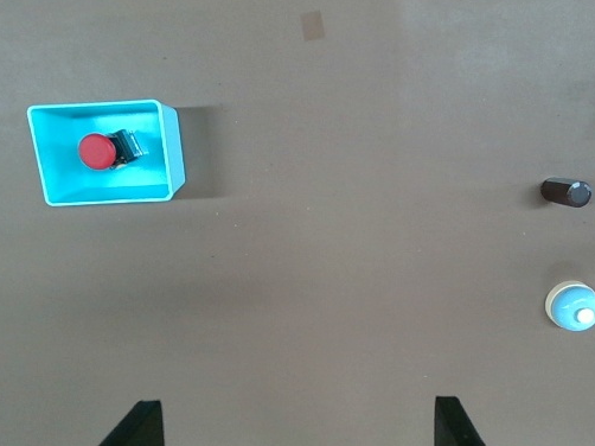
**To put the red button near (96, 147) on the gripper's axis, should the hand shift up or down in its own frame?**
up

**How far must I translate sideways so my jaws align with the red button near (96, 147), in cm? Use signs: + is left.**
23.9

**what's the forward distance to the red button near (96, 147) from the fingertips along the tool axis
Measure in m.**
0.332

